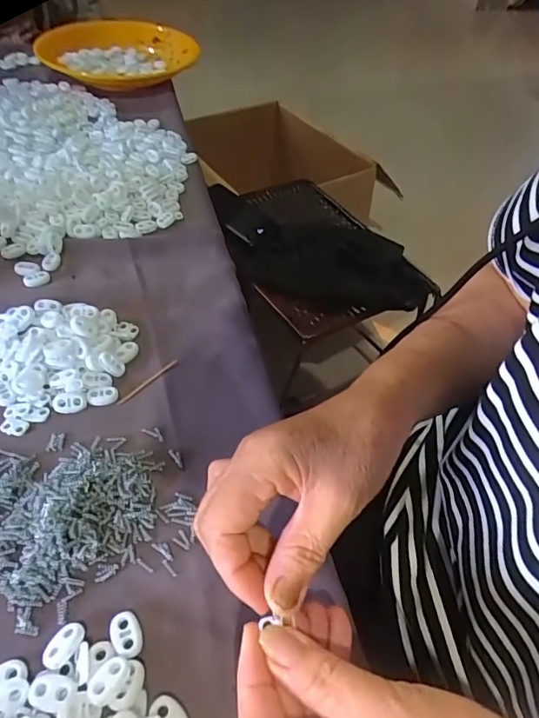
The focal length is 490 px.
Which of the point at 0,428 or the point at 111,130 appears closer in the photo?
the point at 0,428

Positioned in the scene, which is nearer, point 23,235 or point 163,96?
point 23,235

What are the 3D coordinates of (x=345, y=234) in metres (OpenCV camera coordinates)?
(0.119, -0.196, 0.763)

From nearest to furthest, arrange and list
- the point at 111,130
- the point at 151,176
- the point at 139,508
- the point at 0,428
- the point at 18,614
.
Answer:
the point at 18,614 → the point at 139,508 → the point at 0,428 → the point at 151,176 → the point at 111,130

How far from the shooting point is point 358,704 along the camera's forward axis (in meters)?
0.194

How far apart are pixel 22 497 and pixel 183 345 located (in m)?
0.161

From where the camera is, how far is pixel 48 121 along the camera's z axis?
2.010 feet

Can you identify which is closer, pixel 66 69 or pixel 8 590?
pixel 8 590

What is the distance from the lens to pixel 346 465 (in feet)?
0.787

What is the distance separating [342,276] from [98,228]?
0.354m

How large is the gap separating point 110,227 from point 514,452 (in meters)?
0.416

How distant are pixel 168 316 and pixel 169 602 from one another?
0.231 meters

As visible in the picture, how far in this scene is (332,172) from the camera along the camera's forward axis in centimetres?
151.5

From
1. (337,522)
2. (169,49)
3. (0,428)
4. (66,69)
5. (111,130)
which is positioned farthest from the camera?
(169,49)

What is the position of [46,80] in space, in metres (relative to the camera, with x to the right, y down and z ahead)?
(-0.322, -0.402, 0.703)

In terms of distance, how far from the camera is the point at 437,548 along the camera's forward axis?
14.29 inches

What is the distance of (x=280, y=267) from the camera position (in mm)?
721

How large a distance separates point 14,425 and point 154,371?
0.104 meters

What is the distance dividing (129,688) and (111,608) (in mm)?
43

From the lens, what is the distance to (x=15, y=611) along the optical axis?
26.2cm

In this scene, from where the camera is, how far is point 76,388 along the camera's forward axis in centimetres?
35.5

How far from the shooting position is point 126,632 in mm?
258

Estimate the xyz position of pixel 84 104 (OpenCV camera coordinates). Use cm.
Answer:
(-25.4, -35.0, 66.9)
